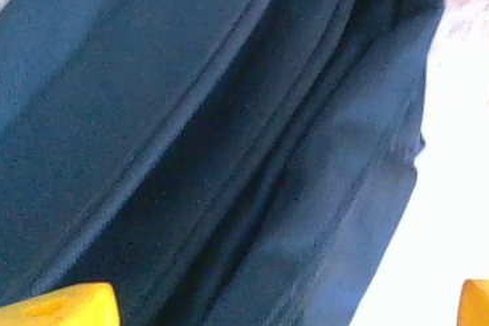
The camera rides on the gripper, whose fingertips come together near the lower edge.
[request] left/right + up/down from the gripper axis to the bag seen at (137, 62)
(a) left: 39 mm; down: 25 mm
(b) right: 39 mm; down: 25 mm
(c) left: 39 mm; up: 25 mm
(d) right: 39 mm; up: 25 mm
[reply] c
[request] What is the distance between the camera and the bag?
(a) 137 mm
(b) 263 mm
[reply] a
